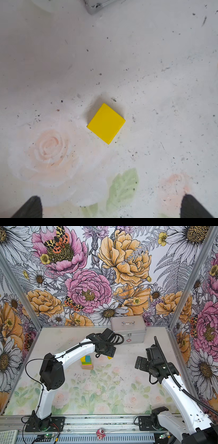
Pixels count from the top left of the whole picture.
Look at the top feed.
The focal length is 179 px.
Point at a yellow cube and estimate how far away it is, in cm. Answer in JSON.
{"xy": [106, 123], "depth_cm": 18.8}
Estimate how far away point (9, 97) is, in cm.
19.9
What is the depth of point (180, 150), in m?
0.21
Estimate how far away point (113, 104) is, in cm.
20.3
